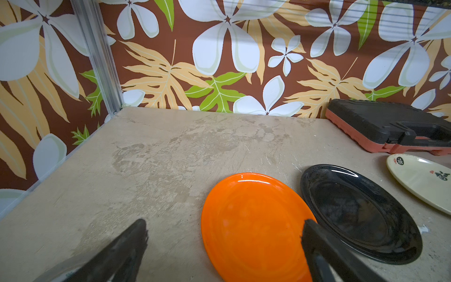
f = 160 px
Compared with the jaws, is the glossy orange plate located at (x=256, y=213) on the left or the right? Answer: Right.
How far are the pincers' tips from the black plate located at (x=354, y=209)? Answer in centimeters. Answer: 25.0 cm.
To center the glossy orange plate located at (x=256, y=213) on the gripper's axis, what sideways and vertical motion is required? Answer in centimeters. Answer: Right 4.4 cm, then down 9.9 cm.
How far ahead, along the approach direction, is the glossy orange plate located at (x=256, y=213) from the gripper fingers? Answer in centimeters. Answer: 9.1 cm.
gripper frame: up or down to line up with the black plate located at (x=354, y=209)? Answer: Down.
